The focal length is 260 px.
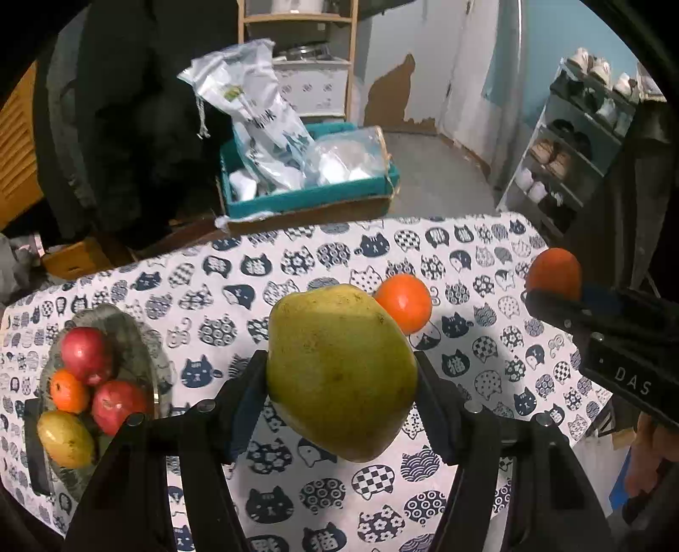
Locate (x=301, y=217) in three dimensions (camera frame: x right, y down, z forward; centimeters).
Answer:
(-6.9, -13.2, 48.1)

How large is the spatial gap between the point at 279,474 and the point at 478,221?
0.453 metres

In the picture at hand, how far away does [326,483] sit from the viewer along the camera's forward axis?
0.185 m

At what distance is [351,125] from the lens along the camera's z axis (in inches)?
23.48

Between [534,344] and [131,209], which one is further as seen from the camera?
[131,209]

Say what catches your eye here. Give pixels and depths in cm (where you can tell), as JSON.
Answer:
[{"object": "dark coat", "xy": [127, 128]}, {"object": "large green-yellow pear", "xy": [340, 374], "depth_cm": 8.1}, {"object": "cat-print tablecloth", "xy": [488, 340], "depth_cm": 29.2}, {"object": "small yellow-green fruit", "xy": [66, 437]}, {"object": "grey bowl", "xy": [127, 327], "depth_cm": 23.9}, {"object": "shoe rack", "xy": [573, 149]}]

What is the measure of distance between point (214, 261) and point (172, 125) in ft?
1.199

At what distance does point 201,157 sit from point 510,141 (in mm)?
1431

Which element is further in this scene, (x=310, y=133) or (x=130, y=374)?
(x=310, y=133)

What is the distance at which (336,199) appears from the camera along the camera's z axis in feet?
1.568

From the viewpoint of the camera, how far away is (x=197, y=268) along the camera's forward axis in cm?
28.1

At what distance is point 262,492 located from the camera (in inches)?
6.48

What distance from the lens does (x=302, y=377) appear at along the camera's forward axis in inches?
3.27

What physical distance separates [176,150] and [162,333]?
0.417m

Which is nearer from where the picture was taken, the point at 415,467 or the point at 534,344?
the point at 415,467

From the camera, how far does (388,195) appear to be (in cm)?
51.6

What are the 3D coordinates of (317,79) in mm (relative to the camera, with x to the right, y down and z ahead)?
(-52, -523, 505)

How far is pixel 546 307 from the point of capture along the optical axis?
11.4 centimetres
